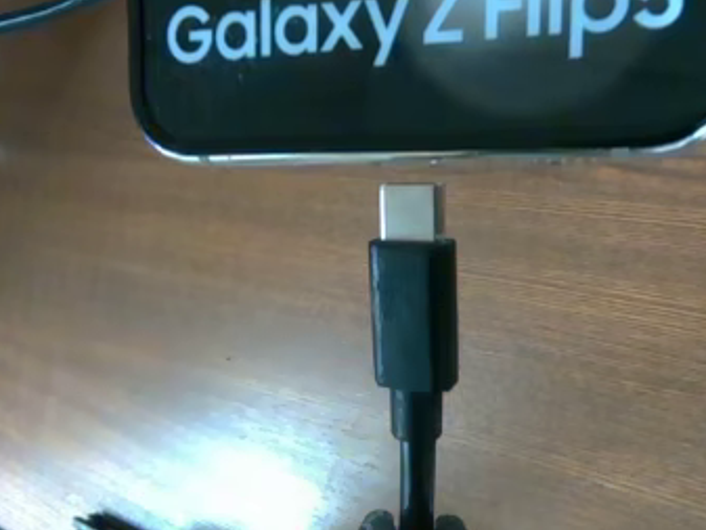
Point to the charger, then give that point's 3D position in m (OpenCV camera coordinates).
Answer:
(413,321), at (0.008, 0.007, 0.087)

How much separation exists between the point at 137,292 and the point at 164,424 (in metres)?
0.12

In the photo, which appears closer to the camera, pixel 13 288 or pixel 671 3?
pixel 671 3

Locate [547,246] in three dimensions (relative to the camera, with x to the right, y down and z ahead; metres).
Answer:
(0.116, -0.011, 0.396)

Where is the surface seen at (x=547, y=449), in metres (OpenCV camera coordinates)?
(0.112, 0.106, 0.379)

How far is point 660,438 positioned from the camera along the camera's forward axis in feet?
1.13

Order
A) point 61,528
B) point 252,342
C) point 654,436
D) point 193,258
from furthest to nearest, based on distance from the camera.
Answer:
point 61,528 → point 193,258 → point 252,342 → point 654,436

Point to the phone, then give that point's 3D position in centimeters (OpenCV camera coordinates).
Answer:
(440, 28), at (1.0, -2.5, 7.4)

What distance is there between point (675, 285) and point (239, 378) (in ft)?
1.07

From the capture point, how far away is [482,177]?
16.87 inches

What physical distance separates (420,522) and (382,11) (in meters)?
0.06

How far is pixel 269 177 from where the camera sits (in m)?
0.54

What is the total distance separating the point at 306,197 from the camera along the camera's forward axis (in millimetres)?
514

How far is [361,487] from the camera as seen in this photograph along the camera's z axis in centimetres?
45.2

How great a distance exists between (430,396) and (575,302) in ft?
1.03

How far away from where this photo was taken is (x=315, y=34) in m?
0.08

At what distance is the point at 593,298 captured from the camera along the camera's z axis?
375 millimetres

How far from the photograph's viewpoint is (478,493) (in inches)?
15.80
